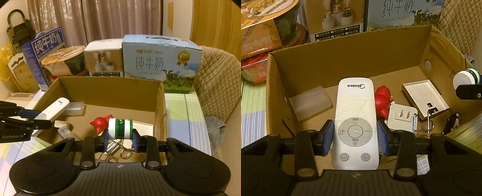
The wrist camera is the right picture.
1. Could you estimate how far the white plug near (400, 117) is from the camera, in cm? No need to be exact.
Estimated at 30 centimeters.
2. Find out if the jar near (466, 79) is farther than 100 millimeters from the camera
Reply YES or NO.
YES
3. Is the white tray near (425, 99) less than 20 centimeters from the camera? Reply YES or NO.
NO
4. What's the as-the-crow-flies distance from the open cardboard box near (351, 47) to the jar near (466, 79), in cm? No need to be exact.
About 20 centimeters apart.
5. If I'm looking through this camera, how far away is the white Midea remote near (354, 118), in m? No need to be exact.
The camera is 0.16 meters from the white Midea remote near (354, 118).
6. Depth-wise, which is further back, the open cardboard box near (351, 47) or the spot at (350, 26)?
The spot at (350, 26) is the farther one.
